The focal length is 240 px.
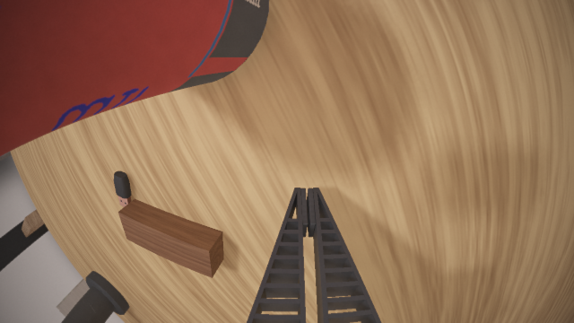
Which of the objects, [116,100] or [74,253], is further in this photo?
[74,253]

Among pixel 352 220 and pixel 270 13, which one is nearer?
pixel 270 13

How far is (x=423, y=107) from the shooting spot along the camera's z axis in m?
0.097

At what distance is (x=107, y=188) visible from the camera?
17.4 cm

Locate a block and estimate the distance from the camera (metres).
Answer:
(173,237), 0.140 metres

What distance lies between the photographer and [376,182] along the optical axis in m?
0.117

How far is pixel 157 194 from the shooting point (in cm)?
15.7

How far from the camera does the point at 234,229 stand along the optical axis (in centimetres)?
15.1

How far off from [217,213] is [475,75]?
0.165 m

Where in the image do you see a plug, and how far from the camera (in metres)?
(122, 187), 0.153 metres

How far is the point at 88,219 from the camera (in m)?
0.210

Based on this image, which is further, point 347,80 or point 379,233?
point 379,233

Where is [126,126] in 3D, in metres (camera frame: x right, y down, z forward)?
(-0.110, -0.024, 0.140)

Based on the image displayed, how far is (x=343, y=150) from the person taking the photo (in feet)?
0.375

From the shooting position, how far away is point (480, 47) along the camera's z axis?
0.078m

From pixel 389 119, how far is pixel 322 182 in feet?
0.152

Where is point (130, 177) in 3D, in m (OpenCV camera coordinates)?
(-0.119, 0.012, 0.158)

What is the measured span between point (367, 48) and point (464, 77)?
48 mm

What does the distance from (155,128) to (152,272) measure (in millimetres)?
167
